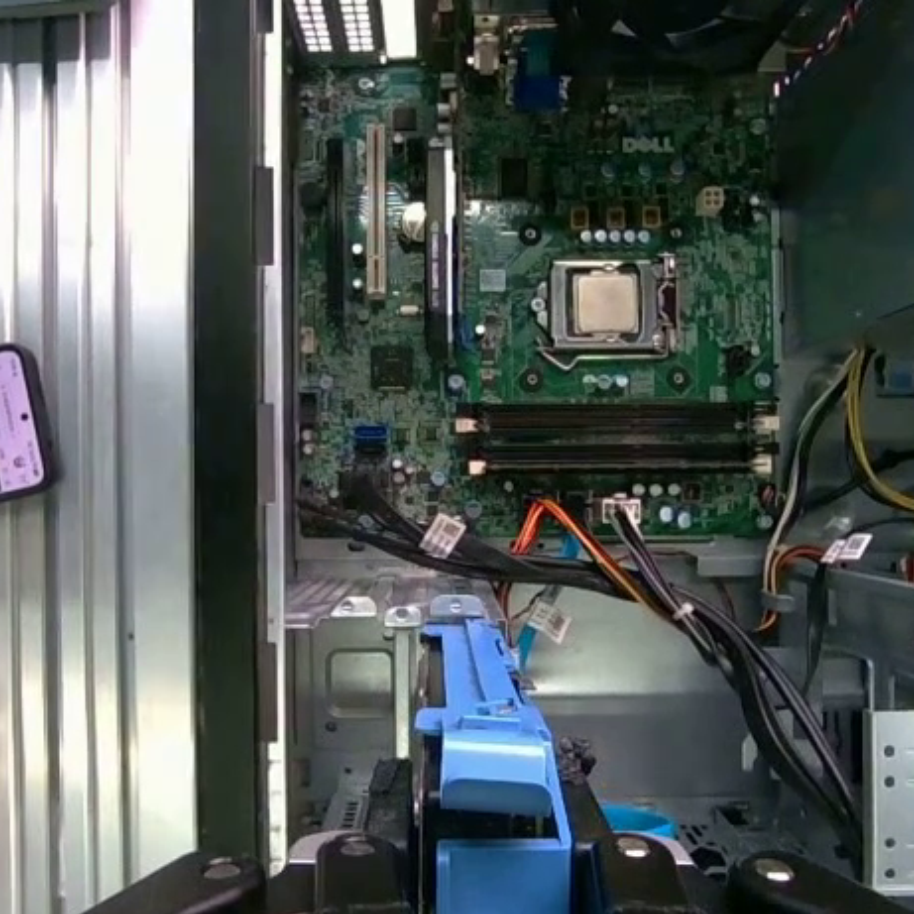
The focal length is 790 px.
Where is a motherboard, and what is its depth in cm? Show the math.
Pixel: (536, 252)
Edge pixels: (298, 284), (772, 284)
Apparent span = 772 - 298 = 474 px
Actual span: about 24.3 cm
Distance from the camera = focal length * actual span / apparent span = 790 * 24.3 / 474 = 40.5 cm
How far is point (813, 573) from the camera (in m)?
0.354
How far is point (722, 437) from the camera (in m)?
0.393
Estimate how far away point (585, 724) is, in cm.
41.5
